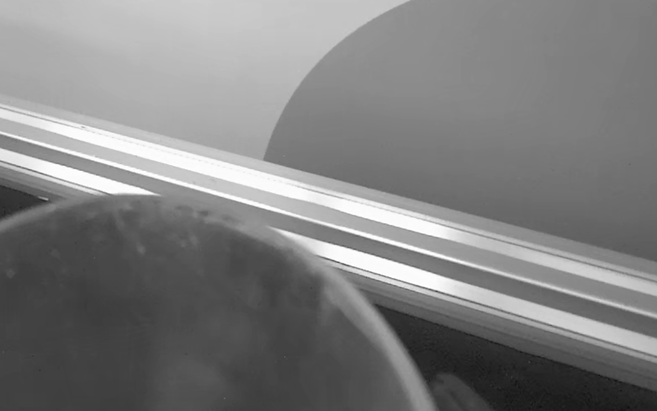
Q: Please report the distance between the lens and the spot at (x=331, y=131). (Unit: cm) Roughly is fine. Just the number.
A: 31
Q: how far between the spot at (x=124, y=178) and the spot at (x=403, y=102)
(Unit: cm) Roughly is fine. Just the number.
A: 14
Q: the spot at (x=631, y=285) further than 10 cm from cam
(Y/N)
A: Y
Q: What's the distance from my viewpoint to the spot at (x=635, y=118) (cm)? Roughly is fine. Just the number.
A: 29
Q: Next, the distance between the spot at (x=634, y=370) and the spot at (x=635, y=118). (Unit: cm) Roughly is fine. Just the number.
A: 10
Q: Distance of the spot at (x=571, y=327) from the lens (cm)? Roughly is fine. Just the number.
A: 29
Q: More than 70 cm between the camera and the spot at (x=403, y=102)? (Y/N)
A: N
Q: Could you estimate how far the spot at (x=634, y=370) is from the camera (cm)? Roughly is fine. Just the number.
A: 29
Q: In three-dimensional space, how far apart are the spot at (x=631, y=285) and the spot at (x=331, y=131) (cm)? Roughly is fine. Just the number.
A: 13
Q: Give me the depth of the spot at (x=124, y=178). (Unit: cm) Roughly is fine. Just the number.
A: 28
